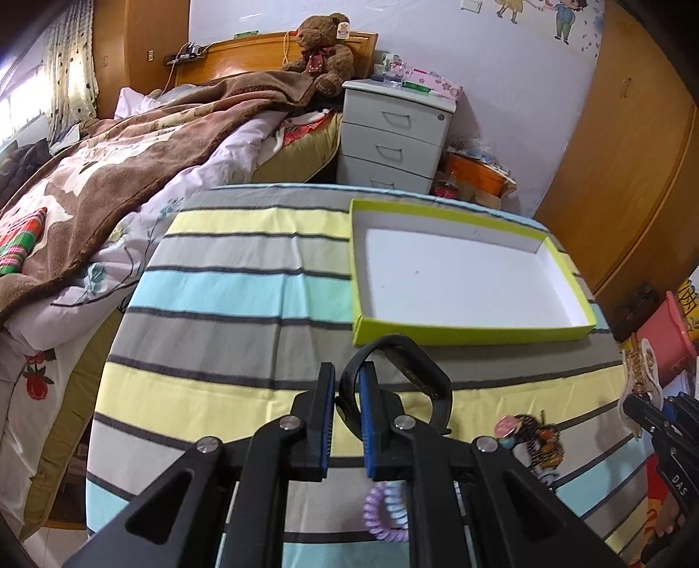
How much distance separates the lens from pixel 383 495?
0.430 feet

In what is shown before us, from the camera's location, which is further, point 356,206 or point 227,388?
point 356,206

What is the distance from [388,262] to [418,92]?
3.080 feet

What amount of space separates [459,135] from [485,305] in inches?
49.30

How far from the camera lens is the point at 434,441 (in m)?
0.065

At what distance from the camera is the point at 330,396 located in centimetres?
9.3

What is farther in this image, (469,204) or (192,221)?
(469,204)

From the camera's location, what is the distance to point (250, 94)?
0.684 metres

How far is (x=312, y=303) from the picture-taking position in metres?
0.217

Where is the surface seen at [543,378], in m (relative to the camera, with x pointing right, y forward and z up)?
(0.186, 0.194, -0.073)

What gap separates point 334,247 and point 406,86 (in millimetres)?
1047

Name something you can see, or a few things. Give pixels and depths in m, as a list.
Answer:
- black rubber wristband (420,376): 0.133 m
- striped tablecloth (227,289): 0.216 m

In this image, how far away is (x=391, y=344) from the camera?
127 mm

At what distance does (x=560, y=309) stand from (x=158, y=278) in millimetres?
447

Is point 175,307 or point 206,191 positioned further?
point 206,191

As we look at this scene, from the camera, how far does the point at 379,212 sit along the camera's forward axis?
0.274m

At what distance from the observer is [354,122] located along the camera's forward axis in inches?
32.75

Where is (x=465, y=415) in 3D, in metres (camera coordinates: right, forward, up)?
(0.089, 0.171, -0.085)
